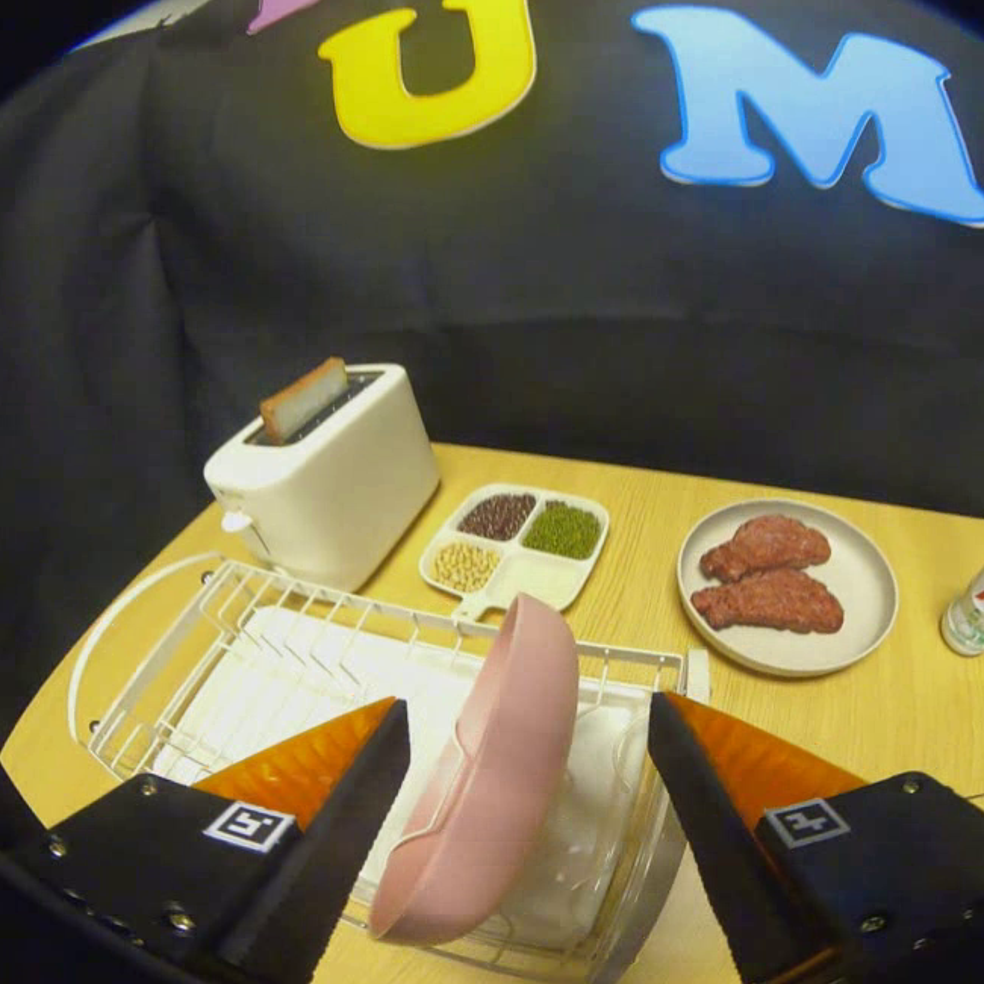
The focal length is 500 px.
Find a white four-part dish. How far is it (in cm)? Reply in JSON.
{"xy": [516, 550], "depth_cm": 47.3}
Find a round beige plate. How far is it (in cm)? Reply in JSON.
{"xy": [863, 597], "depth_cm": 38.0}
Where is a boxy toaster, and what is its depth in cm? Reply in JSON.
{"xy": [332, 476], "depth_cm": 39.9}
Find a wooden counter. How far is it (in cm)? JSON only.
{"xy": [916, 710], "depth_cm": 28.1}
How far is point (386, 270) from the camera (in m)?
0.556
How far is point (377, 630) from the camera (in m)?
0.400
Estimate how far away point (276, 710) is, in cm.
32.8
